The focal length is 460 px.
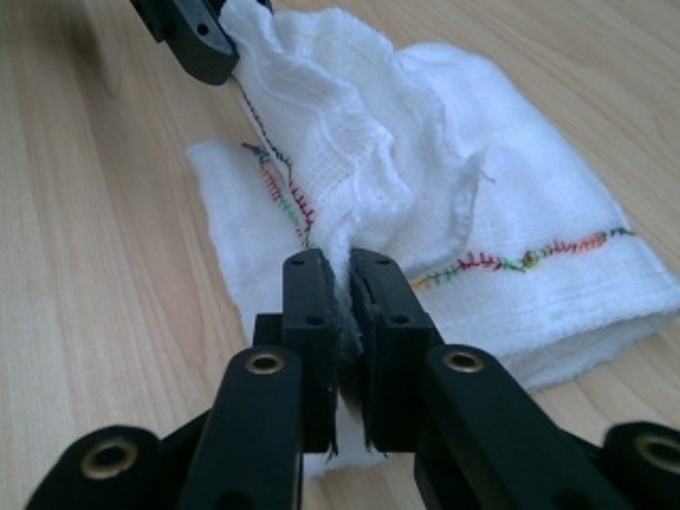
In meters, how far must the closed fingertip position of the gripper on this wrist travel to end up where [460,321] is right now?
0.04

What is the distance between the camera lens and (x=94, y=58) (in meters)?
0.22

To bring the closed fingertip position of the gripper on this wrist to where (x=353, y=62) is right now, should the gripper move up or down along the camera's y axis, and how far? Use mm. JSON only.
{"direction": "up", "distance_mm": 52}

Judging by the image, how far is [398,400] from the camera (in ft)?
0.25

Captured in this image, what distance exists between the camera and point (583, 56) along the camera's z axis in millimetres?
257

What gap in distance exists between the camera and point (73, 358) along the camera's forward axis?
0.14 m

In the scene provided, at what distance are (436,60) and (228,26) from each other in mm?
96

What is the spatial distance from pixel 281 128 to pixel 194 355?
7.7 centimetres

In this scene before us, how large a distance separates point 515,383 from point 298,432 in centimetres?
3.1

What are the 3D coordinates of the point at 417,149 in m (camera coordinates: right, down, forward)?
(0.016, -0.023, 0.101)

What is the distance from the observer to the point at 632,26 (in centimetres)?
27.9

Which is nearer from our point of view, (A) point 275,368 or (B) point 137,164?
(A) point 275,368

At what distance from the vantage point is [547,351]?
140 mm

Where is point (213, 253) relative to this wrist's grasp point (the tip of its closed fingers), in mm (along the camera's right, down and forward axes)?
(-45, -7, 52)

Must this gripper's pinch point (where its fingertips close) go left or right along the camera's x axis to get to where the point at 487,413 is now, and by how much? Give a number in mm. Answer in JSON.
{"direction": "right", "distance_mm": 20}

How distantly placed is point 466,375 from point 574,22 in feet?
0.93

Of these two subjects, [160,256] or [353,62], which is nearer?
[353,62]

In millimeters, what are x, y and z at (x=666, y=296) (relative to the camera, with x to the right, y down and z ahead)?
(95, 12, 144)

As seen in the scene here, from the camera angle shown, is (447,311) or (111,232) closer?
(447,311)

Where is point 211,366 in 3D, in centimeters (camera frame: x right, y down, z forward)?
(-4.1, 3.5, 14.2)

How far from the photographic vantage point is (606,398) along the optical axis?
0.15 m

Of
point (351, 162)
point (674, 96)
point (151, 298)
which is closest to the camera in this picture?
point (351, 162)

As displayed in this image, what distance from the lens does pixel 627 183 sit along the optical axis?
0.21 meters

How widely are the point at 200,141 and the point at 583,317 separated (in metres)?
0.16

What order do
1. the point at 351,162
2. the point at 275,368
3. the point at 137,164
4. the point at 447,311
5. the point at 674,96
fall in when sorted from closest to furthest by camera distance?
1. the point at 275,368
2. the point at 351,162
3. the point at 447,311
4. the point at 137,164
5. the point at 674,96

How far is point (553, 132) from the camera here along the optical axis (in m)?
0.17

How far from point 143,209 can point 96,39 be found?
12.4 centimetres
